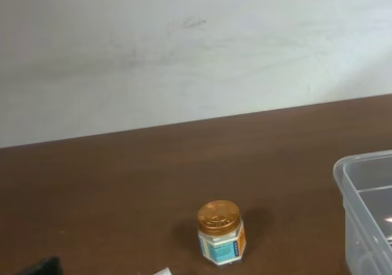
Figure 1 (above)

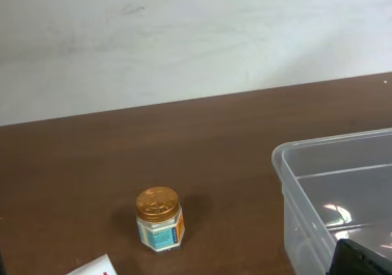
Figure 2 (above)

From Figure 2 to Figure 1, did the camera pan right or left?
Left.
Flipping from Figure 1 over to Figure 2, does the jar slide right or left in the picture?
Left.
